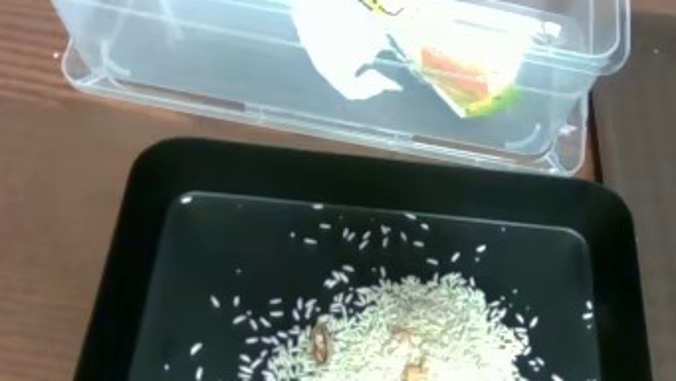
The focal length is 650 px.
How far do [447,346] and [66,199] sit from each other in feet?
0.743

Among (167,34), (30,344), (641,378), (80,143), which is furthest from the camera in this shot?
(80,143)

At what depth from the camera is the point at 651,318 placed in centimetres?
35.0

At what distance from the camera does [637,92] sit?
439 millimetres

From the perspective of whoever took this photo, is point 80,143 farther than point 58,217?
Yes

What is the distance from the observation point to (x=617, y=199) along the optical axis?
0.346 m

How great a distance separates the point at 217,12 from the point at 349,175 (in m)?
0.107

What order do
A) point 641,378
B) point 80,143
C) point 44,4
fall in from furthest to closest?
point 44,4 → point 80,143 → point 641,378

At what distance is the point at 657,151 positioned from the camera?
0.413 metres

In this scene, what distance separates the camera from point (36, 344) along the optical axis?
341 millimetres

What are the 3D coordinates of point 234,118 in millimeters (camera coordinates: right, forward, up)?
(-61, 413, 43)

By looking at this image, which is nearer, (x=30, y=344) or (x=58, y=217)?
(x=30, y=344)

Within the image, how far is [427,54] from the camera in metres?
0.336

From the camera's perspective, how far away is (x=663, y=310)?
0.353 meters

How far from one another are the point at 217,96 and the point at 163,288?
12.7 centimetres

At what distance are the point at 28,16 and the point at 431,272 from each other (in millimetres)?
306

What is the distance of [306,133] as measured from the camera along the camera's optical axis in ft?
1.344

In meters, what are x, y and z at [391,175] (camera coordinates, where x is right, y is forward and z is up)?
(0.031, 0.368, 0.008)

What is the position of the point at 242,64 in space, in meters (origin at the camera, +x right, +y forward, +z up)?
(-0.051, 0.381, 0.070)

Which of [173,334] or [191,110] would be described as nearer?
[173,334]

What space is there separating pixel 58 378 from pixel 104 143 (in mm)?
140

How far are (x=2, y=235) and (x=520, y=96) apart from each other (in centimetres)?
29.0

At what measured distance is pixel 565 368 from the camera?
335 mm
